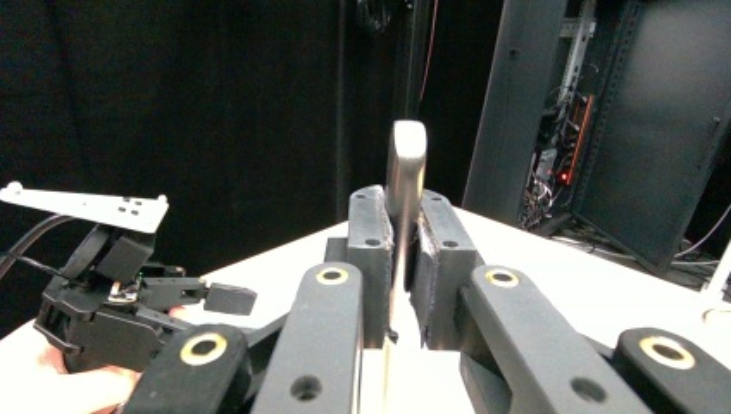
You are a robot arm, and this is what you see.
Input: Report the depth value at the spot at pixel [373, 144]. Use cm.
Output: 151.8 cm
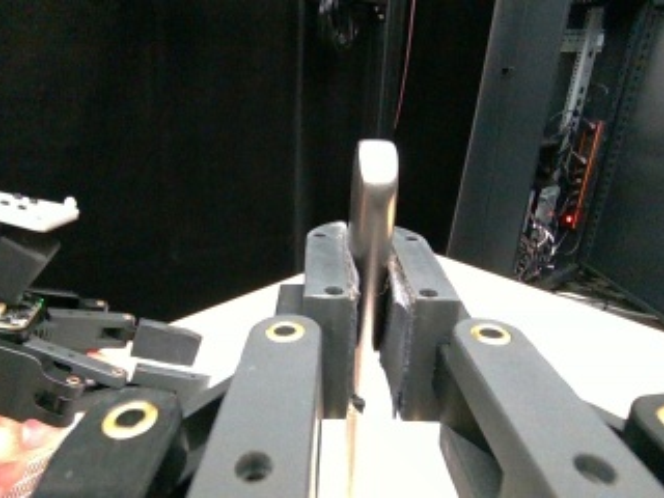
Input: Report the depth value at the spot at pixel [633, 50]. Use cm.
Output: 160.1 cm
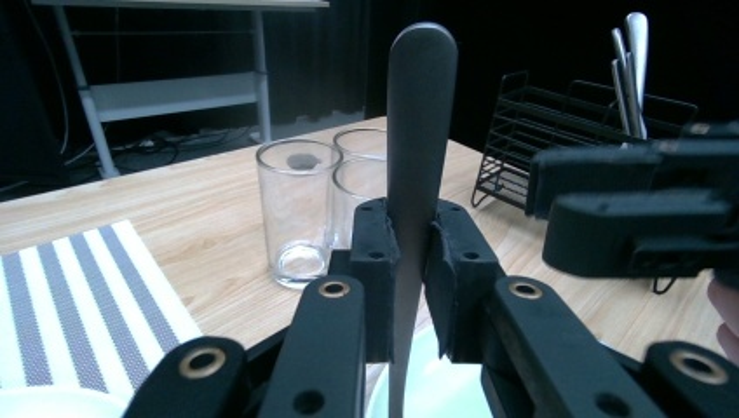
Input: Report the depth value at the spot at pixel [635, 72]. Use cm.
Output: 32.5 cm
